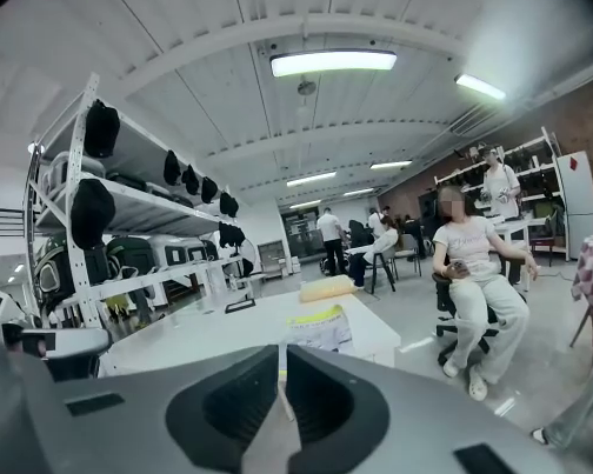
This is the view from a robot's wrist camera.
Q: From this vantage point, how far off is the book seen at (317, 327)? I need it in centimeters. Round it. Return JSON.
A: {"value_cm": 43}
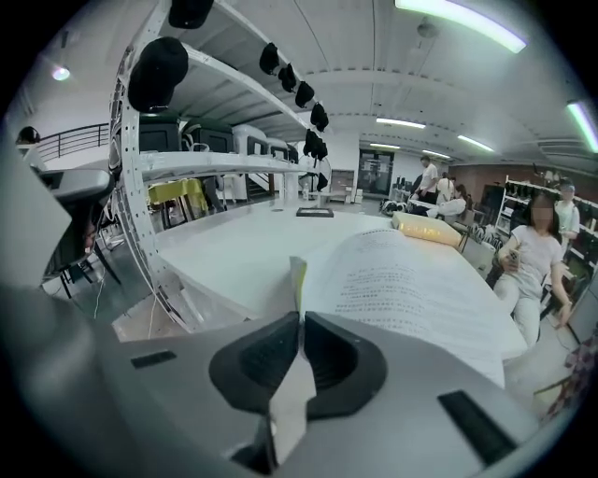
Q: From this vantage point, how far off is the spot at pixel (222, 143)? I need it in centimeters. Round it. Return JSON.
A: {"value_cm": 61}
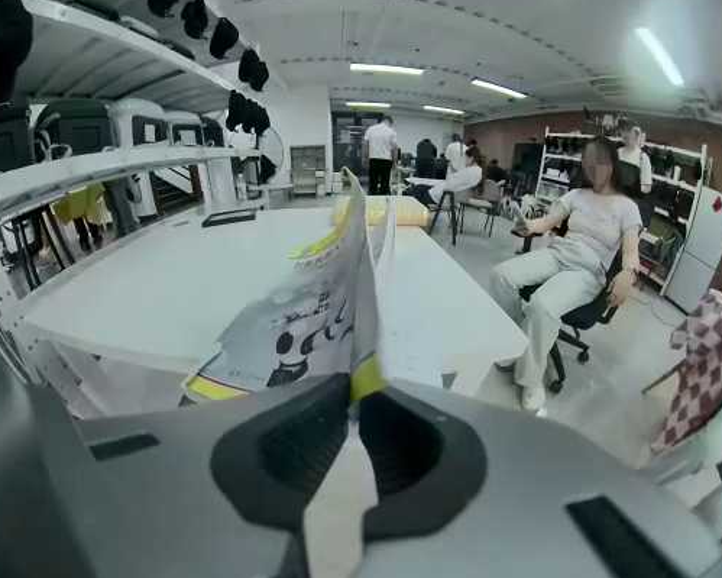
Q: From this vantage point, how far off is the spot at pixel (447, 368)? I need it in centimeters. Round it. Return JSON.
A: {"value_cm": 19}
